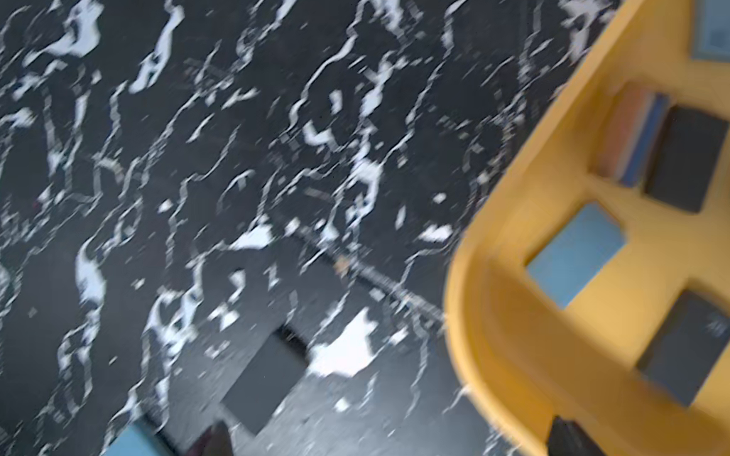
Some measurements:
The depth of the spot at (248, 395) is 258 millimetres.
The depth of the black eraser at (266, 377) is 256 millimetres.
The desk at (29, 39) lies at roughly 294 millimetres from the camera.
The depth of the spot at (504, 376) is 206 millimetres.
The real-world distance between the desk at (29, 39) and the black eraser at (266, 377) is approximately 237 millimetres.
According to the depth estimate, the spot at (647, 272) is 224 millimetres from the camera.
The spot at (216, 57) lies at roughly 271 millimetres from the camera.
